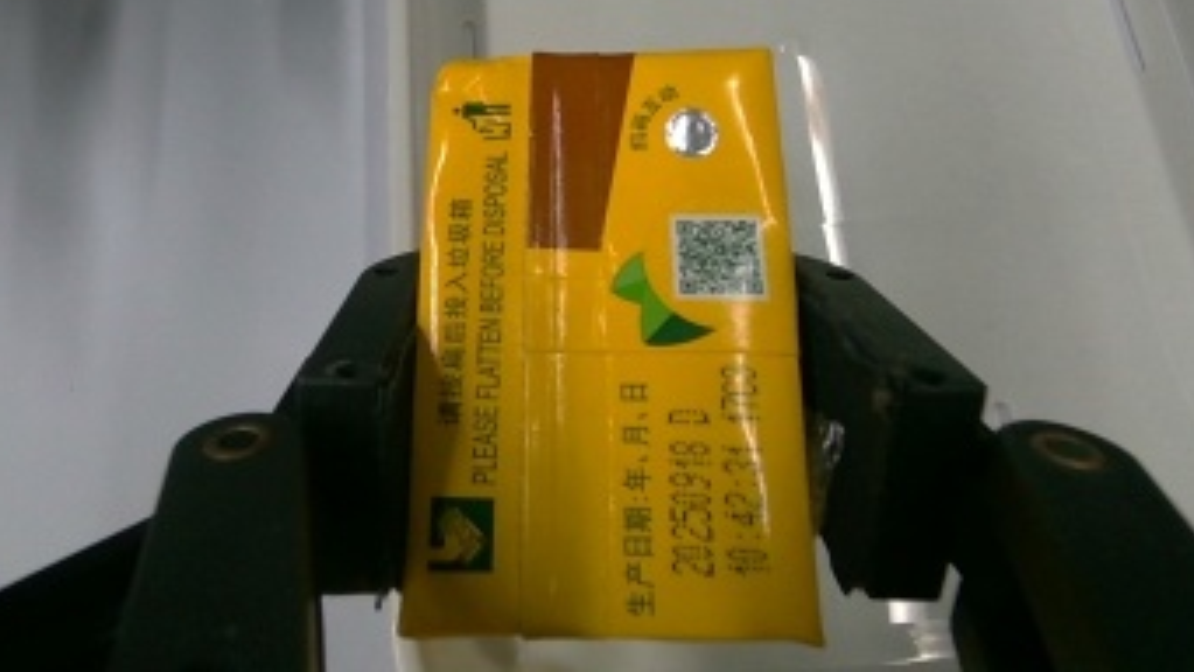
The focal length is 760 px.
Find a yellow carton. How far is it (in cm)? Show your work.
Position in the image: (614, 523)
Edges: (423, 340), (797, 346)
Span in pixels = sqrt((797 - 423)^2 + (346 - 340)^2) = 374 px
Real span: about 4.0 cm
Distance from the camera = focal length * real span / span in pixels = 760 * 4.0 / 374 = 8.1 cm
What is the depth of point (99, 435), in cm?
19.7
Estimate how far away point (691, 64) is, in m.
0.090
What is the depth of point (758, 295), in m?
0.083
